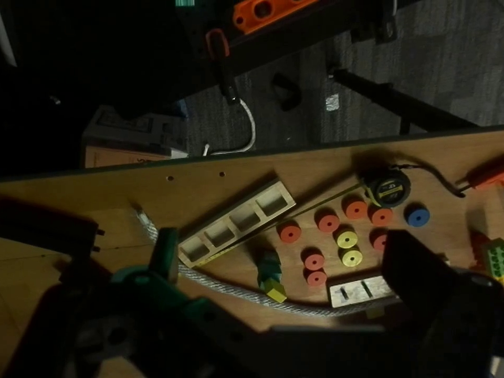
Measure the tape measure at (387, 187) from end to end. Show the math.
Real size ≈ 6.2 cm
Edge pixels: (381, 168), (394, 206)
Size in the image = sqrt((394 - 381)^2 + (206 - 168)^2) = 40 px
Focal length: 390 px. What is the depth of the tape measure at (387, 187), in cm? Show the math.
Distance = focal length * real size / size in the image = 390 * 6.2 / 40 = 60.5 cm
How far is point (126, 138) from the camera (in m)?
1.251
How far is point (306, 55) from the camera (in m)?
1.474
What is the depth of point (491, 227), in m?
0.660
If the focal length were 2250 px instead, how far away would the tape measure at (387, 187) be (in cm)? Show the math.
Distance = focal length * real size / size in the image = 2250 * 6.2 / 40 = 348.8 cm
